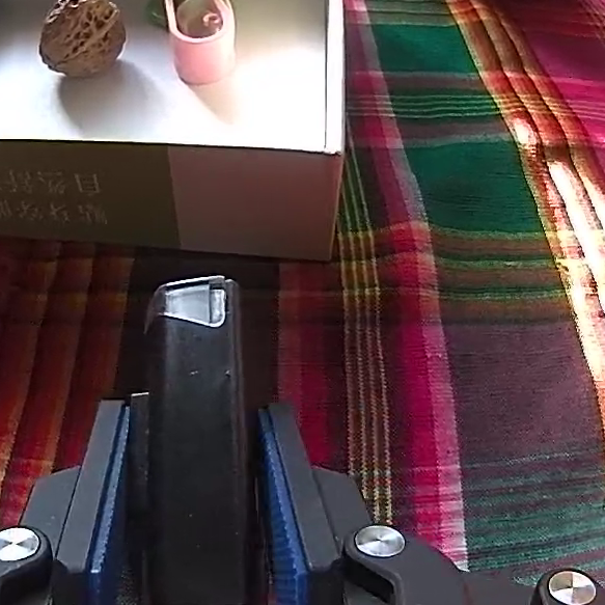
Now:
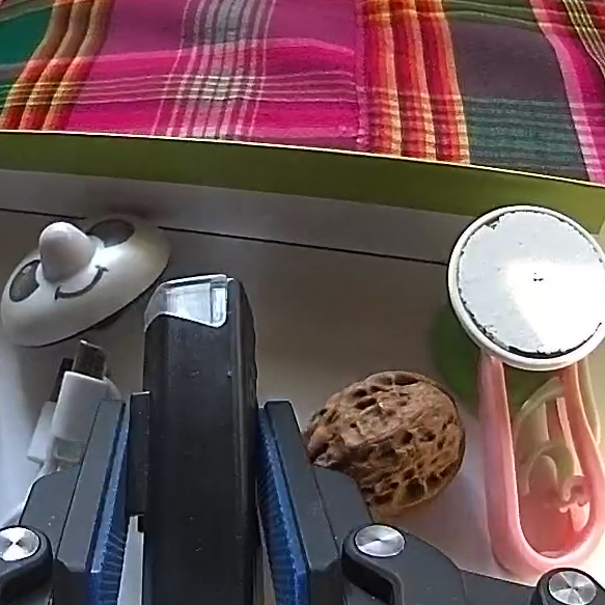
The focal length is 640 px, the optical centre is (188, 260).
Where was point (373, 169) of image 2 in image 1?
out of view
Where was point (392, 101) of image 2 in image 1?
out of view
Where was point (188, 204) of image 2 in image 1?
out of view
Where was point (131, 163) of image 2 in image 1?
out of view
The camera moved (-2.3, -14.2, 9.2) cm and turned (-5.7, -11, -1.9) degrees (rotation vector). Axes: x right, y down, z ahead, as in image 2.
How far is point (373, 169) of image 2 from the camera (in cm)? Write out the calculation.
In image 1: out of view, so can't triangulate
Depth by eye ≈ 13.0 cm
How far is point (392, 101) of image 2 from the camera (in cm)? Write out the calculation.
In image 1: out of view, so can't triangulate
Depth by eye ≈ 18.6 cm
